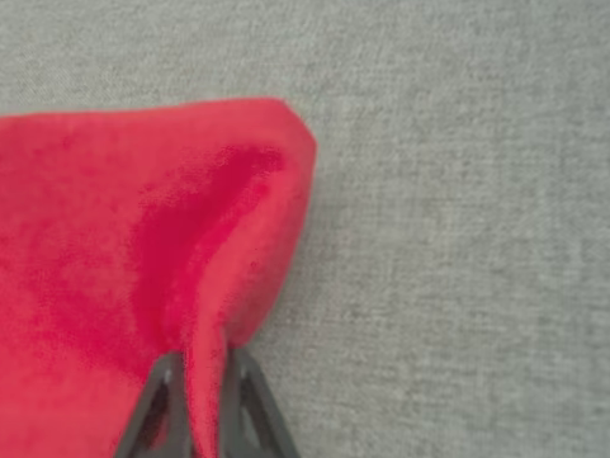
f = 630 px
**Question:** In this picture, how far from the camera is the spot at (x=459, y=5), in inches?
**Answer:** 7 in.

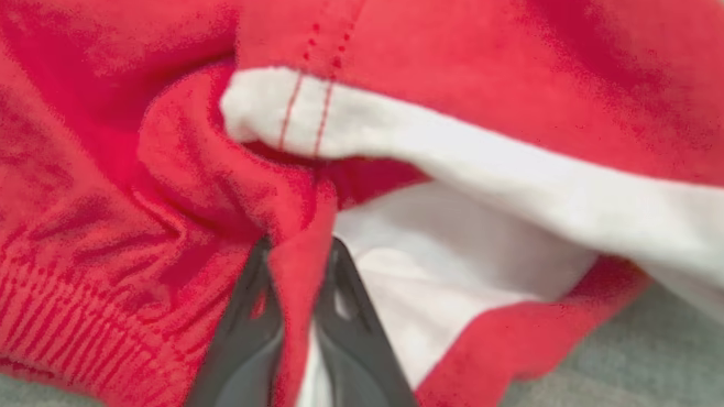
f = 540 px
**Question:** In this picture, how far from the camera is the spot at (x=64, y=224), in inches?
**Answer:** 4 in.

